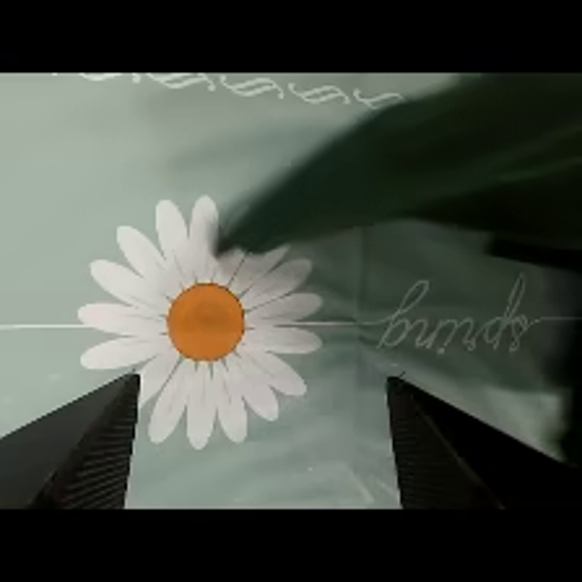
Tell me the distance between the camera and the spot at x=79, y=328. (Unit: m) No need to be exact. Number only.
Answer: 0.28
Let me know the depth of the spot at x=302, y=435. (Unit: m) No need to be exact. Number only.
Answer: 0.32
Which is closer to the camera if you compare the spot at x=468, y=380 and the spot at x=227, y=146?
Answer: spot at x=227, y=146
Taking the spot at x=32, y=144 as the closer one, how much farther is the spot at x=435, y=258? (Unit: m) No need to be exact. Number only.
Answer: 0.07
